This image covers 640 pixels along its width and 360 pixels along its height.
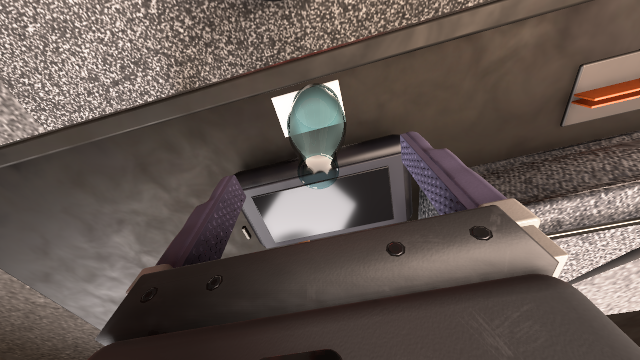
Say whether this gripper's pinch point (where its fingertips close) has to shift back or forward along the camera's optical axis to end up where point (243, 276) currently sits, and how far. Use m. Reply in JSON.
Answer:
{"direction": "back", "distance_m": 0.090}

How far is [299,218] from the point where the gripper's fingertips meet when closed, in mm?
194

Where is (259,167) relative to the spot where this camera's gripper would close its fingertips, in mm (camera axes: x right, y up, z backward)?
(-84, 9, -167)

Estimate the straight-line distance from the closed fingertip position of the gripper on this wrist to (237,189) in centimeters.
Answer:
5.6

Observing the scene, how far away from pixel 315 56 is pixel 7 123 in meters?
1.656

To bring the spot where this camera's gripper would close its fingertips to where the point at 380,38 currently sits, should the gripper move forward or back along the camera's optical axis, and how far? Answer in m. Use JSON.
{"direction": "forward", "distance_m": 0.087}

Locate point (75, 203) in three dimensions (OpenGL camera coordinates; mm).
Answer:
(-396, -38, -366)

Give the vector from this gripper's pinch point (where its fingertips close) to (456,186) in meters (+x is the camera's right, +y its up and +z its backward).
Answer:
(0.056, -0.011, 0.063)

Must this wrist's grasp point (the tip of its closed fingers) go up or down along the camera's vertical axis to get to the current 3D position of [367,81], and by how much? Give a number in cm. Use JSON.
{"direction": "up", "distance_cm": 11.3}

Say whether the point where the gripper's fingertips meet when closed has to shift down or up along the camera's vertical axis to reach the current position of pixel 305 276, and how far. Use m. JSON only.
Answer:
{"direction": "down", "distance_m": 0.033}

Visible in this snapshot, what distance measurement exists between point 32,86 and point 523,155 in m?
1.695

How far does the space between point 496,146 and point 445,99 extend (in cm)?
11.6

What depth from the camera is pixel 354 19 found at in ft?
2.841

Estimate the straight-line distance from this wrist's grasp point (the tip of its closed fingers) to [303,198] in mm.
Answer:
166

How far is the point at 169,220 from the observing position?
39.0 cm

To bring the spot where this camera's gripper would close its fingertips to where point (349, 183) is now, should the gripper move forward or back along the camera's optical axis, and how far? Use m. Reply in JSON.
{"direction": "forward", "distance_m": 0.150}

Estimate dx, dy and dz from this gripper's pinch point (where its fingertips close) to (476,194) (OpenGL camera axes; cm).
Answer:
(5.9, -1.4, 7.0)

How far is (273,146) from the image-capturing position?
0.321 metres

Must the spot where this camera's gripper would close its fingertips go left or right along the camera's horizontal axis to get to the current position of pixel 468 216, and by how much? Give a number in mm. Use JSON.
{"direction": "right", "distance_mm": 41}

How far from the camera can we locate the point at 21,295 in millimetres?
1765
